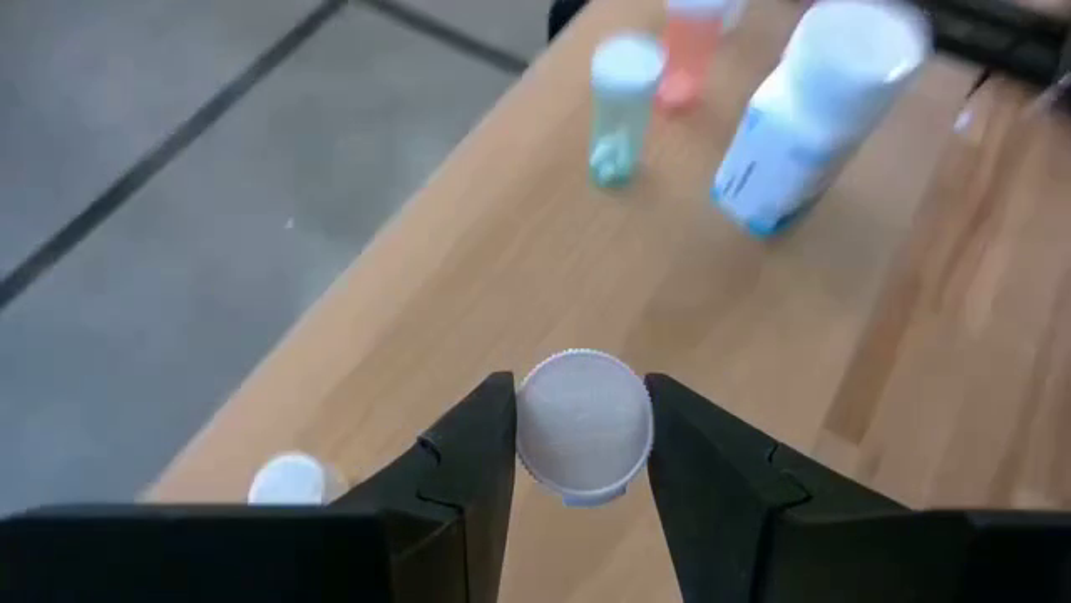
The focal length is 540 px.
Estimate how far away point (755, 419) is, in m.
0.206
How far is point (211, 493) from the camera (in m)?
0.196
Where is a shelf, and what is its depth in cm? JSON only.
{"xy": [502, 285], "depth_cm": 23.1}
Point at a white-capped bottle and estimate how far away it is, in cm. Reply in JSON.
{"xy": [581, 427], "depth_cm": 9.7}
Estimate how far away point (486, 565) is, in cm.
7.3
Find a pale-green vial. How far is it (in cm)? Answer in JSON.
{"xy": [620, 109], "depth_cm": 21.4}
